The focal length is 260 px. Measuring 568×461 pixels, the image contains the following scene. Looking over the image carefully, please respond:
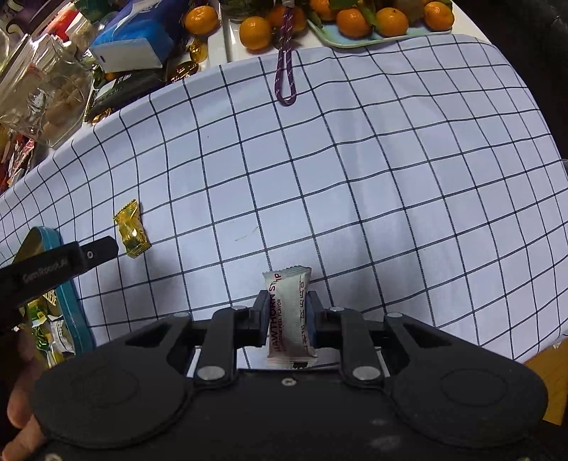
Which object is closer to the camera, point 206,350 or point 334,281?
point 206,350

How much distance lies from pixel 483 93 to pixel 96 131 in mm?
451

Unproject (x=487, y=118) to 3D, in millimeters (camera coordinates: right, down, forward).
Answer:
(215, -125, 208)

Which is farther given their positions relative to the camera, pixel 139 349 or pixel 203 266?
pixel 203 266

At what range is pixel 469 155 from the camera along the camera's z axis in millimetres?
207

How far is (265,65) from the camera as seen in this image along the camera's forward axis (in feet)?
0.772

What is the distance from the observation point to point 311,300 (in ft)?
0.386

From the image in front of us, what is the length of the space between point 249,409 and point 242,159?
22.2 centimetres

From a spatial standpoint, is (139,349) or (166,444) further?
(139,349)

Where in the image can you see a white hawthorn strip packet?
(289, 315)

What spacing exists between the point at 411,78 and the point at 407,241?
178mm

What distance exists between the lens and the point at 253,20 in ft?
0.730

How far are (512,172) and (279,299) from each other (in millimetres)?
262

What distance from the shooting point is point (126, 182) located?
255mm

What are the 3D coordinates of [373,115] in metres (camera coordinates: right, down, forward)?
(0.080, -0.112, 0.226)

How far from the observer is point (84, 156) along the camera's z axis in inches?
9.59

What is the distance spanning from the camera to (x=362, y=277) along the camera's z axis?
0.206 meters

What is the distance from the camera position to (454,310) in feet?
0.621
